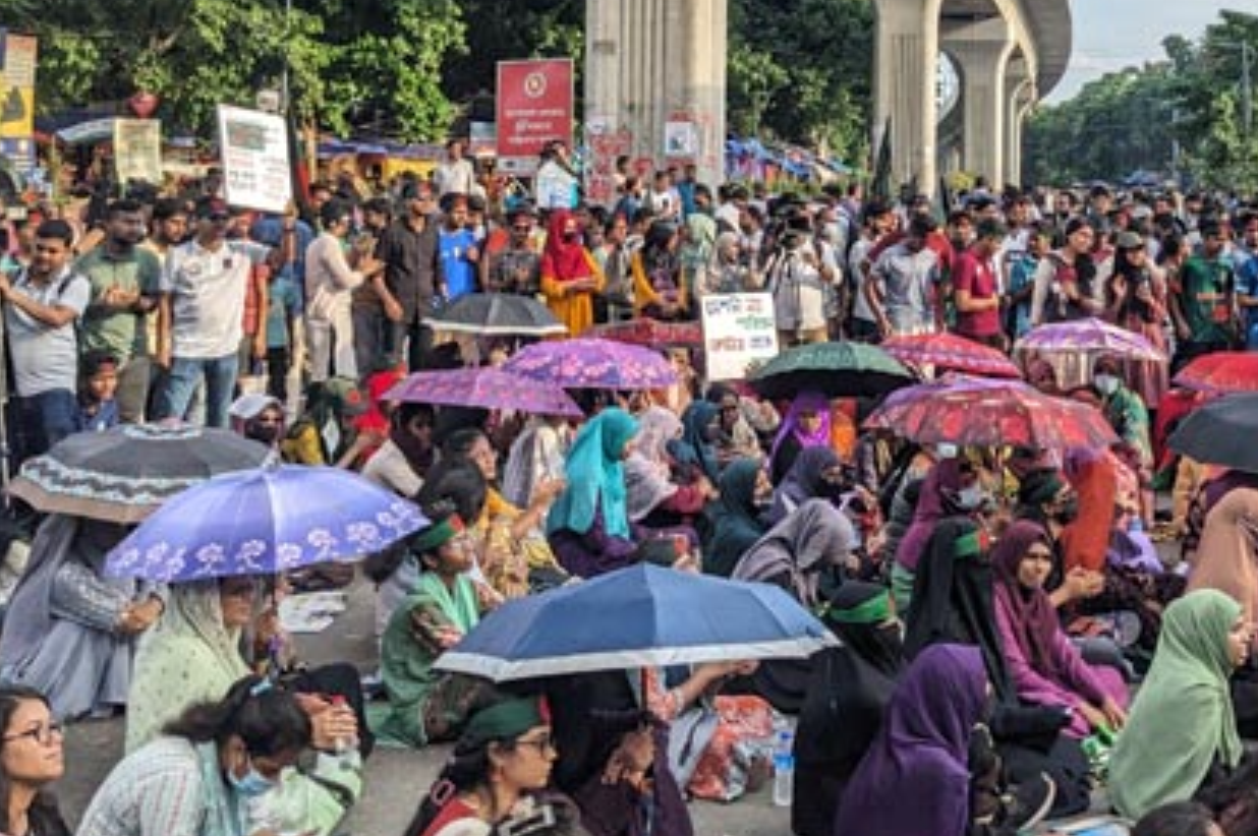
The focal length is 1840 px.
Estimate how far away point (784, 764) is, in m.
6.42
